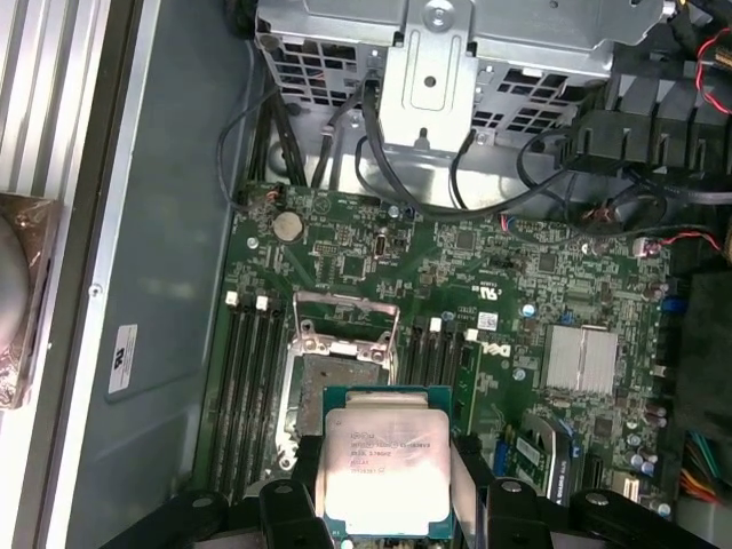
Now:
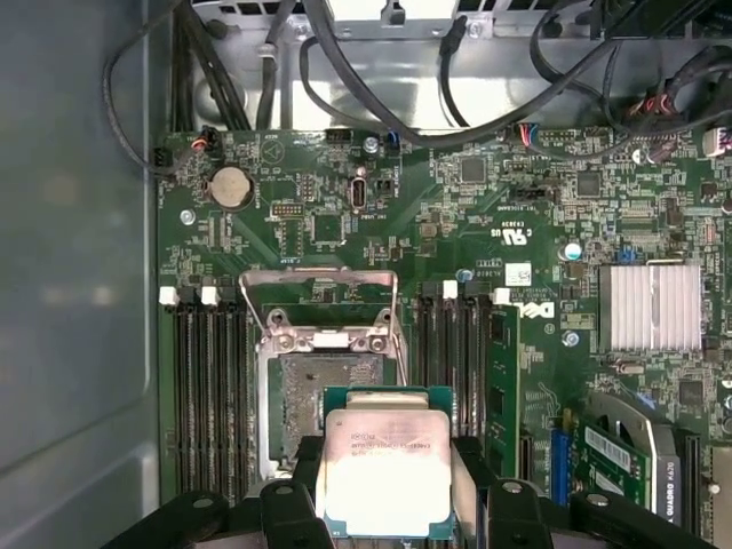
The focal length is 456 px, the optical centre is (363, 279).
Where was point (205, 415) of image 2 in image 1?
[241, 391]
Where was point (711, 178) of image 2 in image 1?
[636, 272]
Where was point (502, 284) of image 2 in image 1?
[474, 326]
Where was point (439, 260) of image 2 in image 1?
[431, 302]
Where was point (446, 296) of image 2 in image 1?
[432, 329]
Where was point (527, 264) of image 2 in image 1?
[495, 315]
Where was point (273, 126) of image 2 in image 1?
[324, 184]
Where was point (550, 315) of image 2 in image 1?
[507, 354]
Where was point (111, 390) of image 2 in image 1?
[184, 359]
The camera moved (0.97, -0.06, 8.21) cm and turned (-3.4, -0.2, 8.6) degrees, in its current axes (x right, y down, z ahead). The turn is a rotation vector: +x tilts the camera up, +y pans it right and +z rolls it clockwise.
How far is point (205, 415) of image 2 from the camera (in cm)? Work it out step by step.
Same point in image 1: (241, 391)
Lens distortion: small
Without the rotation = (241, 391) rotated by (3.4, 0.2, -8.6) degrees = (260, 379)
Disparity in x = 260 - 205 = 55 px
Pixels from centre = 260 - 363 = -103 px
Depth = (focal length · move right - pixels from centre · move ahead) / disparity = (456 · 0.97 - (-103) · 8.21) / 55 = (442.32 - (-845.63)) / 55 = 1287.95 / 55 = 23.4 cm
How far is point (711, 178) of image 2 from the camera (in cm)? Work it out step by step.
Same point in image 1: (636, 272)
Lens distortion: small
Without the rotation = (636, 272) rotated by (3.4, 0.2, -8.6) degrees = (633, 204)
Disparity in x = 633 - 711 = -78 px
Pixels from centre = 633 - 363 = 270 px
Depth = (focal length · move right - pixels from centre · move ahead) / disparity = (456 · 0.97 - 270 · 8.21) / (-78) = (442.32 - 2216.7) / (-78) = -1774.38 / (-78) = 22.7 cm
